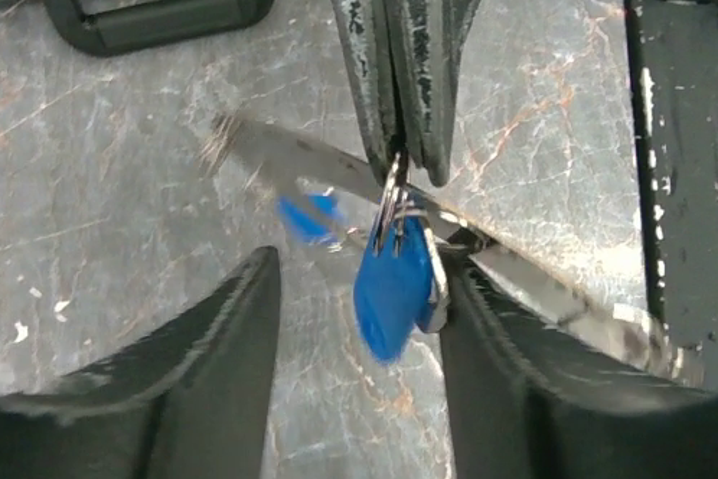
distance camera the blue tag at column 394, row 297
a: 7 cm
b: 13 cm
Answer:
b: 13 cm
